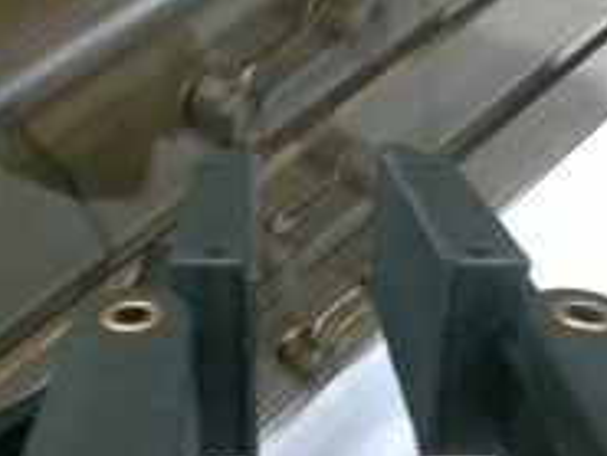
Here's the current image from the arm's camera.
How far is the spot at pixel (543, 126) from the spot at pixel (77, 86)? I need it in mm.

~129 mm

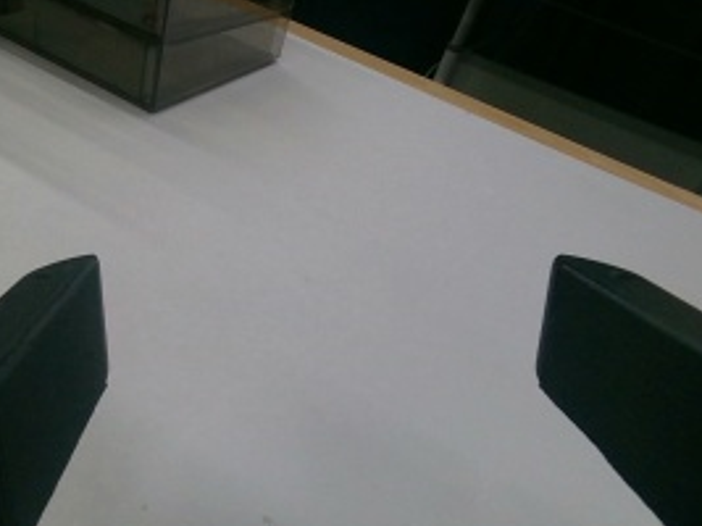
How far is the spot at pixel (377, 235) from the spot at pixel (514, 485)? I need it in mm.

~117 mm

